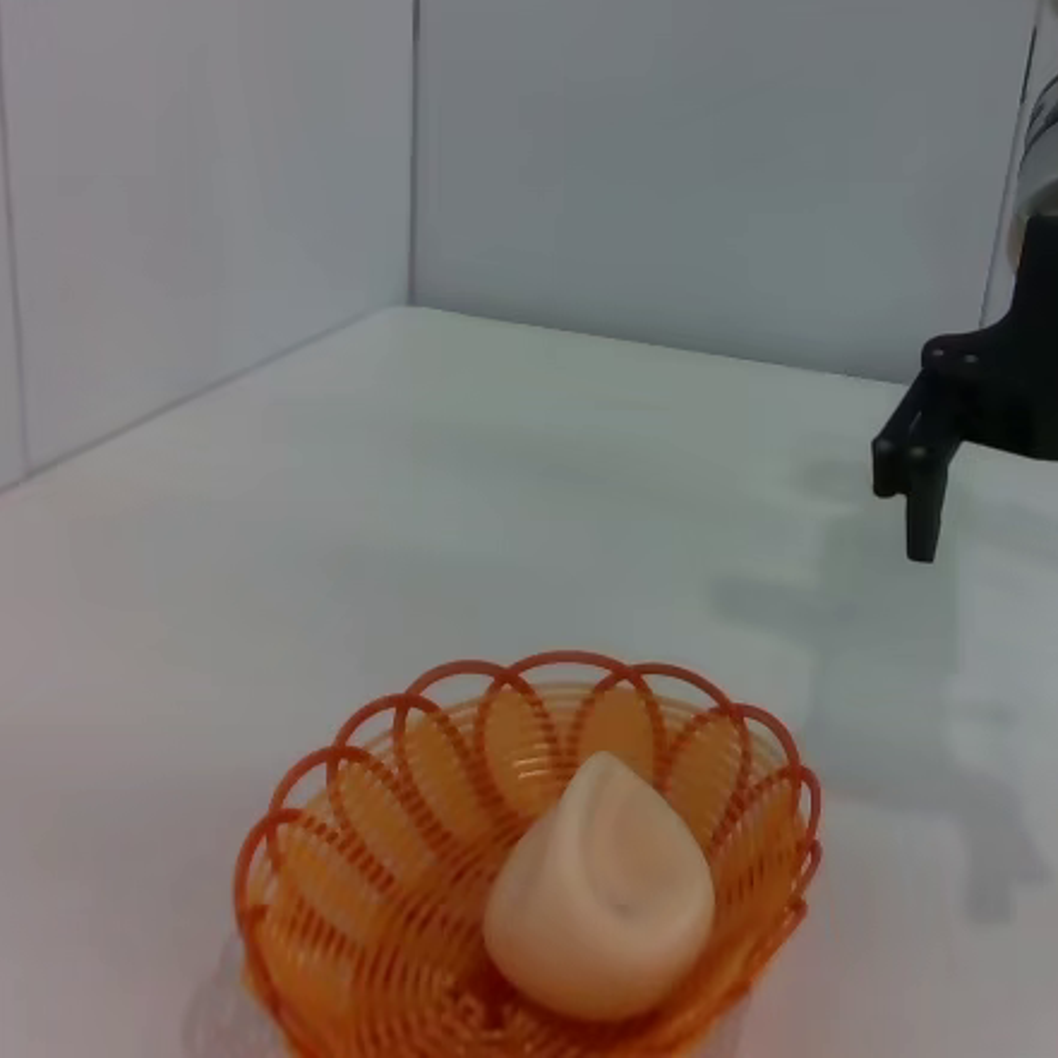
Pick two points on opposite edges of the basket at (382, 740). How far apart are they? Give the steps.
Actual size ≈ 14.1 cm
Edges: (241, 854), (821, 854)
Size in the image = 821 - 241 = 580 px
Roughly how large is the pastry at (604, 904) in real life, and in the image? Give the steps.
Actual size ≈ 5.8 cm
Edges: (529, 996), (677, 817)
Size in the image = √((677 - 529)² + (996 - 817)²) = 232 px
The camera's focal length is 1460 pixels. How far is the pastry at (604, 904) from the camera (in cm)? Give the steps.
Distance = focal length · actual size / size in the image = 1460 · 5.8 / 232 = 36.5 cm
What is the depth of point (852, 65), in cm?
88.0
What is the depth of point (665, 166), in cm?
93.3
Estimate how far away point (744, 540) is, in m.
0.683
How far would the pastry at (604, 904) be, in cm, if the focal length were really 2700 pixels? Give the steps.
Distance = focal length · actual size / size in the image = 2700 · 5.8 / 232 = 67.5 cm
